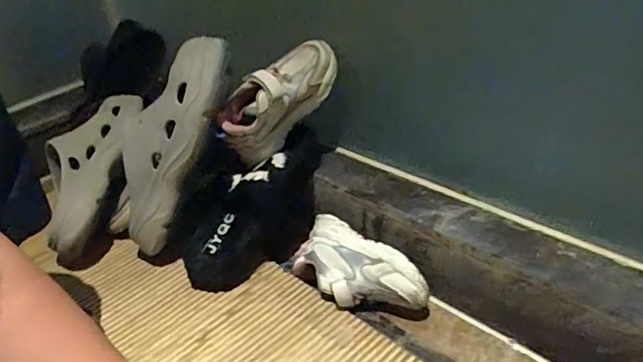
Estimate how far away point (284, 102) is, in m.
0.621
